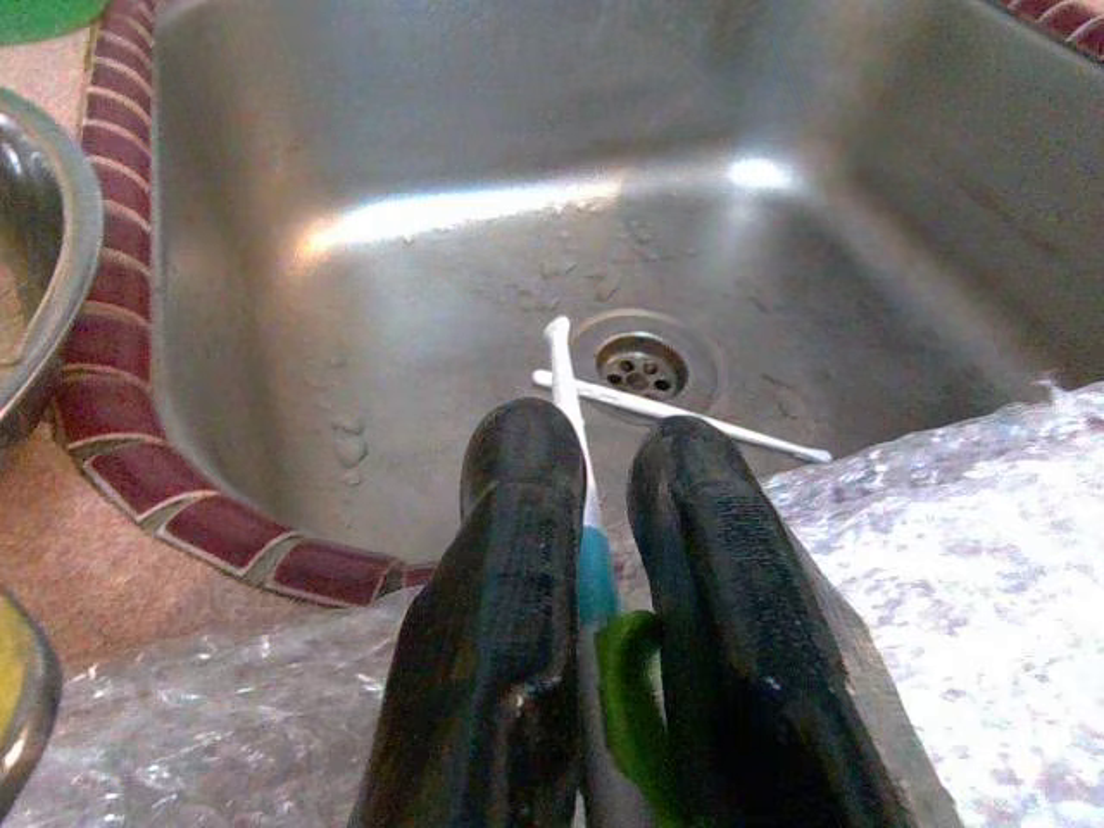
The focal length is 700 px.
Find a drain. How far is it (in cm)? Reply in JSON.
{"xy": [639, 363], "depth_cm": 38.3}
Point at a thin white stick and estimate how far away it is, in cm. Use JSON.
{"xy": [614, 397], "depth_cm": 36.5}
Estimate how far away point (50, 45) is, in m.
0.221
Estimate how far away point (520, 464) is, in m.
0.085
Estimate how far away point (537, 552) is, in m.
0.067
